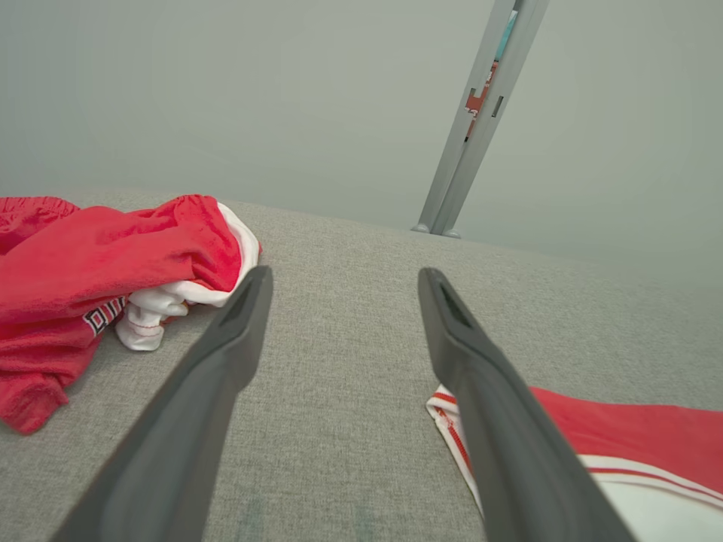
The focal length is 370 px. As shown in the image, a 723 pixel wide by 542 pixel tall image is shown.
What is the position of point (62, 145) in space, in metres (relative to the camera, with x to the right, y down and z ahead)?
(-0.538, -0.227, 0.605)

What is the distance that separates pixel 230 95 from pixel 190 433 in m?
0.64

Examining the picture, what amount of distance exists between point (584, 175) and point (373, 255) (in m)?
0.57

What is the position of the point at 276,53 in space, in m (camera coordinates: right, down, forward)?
(-0.133, -0.343, 0.553)

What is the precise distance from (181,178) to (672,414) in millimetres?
725

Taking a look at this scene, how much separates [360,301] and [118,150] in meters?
0.60

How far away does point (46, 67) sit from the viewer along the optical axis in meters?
0.53

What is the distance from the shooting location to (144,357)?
0.657ft

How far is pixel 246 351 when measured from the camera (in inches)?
3.20

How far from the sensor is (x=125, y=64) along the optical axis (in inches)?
21.35

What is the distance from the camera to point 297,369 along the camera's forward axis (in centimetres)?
21.7

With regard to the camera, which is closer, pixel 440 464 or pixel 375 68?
pixel 440 464

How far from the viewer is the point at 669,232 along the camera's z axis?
787 millimetres

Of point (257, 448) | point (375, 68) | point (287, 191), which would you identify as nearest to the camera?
point (257, 448)

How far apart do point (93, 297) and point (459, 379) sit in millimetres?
170

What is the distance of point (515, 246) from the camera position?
788 millimetres

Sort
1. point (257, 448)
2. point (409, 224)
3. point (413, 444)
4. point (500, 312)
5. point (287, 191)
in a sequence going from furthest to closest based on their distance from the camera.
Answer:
point (409, 224)
point (287, 191)
point (500, 312)
point (413, 444)
point (257, 448)

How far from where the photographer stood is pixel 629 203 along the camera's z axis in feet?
2.44

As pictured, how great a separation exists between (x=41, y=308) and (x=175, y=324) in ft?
0.26

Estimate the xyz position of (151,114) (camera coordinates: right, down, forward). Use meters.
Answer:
(-0.358, -0.268, 0.589)

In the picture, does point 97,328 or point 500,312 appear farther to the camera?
point 500,312

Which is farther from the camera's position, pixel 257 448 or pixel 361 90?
pixel 361 90

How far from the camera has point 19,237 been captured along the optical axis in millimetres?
201
